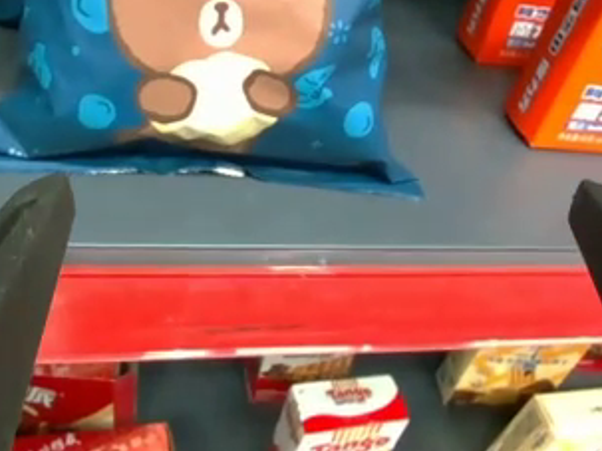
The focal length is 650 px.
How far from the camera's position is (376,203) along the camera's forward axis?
12.74 inches

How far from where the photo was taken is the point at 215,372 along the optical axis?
0.69 metres

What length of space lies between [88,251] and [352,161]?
0.13 meters

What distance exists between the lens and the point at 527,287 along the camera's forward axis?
31.8 cm

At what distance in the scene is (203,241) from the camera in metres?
0.28

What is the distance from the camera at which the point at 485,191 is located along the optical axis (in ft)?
1.15

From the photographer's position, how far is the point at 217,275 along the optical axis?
0.900 feet

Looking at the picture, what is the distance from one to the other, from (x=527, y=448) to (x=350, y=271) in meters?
0.42

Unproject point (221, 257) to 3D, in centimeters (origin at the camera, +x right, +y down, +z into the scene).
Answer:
(-3.4, 1.4, 27.9)

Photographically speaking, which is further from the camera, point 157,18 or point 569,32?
point 569,32

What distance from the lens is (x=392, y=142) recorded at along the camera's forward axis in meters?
0.37

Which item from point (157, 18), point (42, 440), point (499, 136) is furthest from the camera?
point (42, 440)

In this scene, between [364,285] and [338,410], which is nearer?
[364,285]

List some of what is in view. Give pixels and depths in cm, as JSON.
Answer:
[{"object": "snack bag", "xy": [195, 20], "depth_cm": 25.5}]

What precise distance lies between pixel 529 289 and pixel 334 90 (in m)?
0.14

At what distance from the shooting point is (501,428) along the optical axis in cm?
73.5

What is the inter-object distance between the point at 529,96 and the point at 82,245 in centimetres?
26.9

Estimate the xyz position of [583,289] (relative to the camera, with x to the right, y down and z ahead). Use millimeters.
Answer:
(140, 31, 327)
